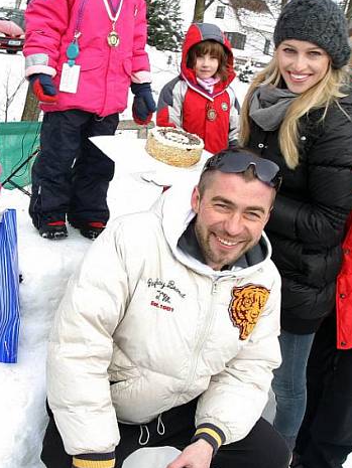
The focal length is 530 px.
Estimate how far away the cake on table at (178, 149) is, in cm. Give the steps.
Endpoints: (146, 138), (202, 156)
True span ≈ 30.1 cm
Span in the image = √((202 - 146)² + (156 - 138)²) = 59 px
Distance = focal length · true span / span in the image = 530 · 30.1 / 59 = 270.4 cm
